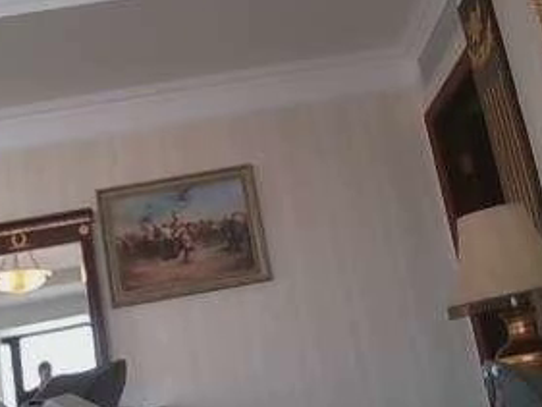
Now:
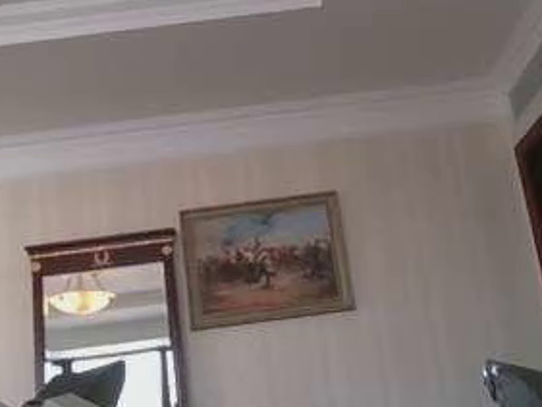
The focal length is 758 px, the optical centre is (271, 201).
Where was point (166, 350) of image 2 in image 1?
[87, 327]
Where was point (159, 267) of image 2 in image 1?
[77, 246]
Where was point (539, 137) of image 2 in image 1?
[445, 104]
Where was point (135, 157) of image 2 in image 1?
[50, 138]
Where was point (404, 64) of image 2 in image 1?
[311, 36]
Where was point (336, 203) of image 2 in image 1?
[251, 176]
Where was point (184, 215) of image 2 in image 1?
[101, 194]
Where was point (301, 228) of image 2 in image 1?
[218, 202]
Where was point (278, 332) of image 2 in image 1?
[198, 306]
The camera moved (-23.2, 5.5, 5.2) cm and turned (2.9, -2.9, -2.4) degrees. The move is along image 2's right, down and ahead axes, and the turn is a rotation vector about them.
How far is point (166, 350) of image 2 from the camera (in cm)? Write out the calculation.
In image 1: (87, 327)
Lens distortion: small
With the camera's turn undone = (87, 327) rotated by (-2.9, 2.9, 2.4) degrees = (120, 358)
Shift in x = 120 − 166 = -46 px
Pixels from centre = 120 − 271 = -151 px
Depth = (focal length × move right − pixels from centre × move ahead) ÷ shift = (758 × (-23.2) − (-151) × 5.2) ÷ (-46) = (-17585.6 − (-785.2)) ÷ (-46) = -16800.4 ÷ (-46) = 365.2 cm
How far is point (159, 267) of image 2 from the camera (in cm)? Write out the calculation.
In image 1: (77, 246)
Lens distortion: small
With the camera's turn undone = (77, 246) rotated by (-2.9, 2.9, 2.4) degrees = (114, 277)
Shift in x = 114 − 159 = -45 px
Pixels from centre = 114 − 271 = -157 px
Depth = (focal length × move right − pixels from centre × move ahead) ÷ shift = (758 × (-23.2) − (-157) × 5.2) ÷ (-45) = (-17585.6 − (-816.4)) ÷ (-45) = -16769.2 ÷ (-45) = 372.6 cm
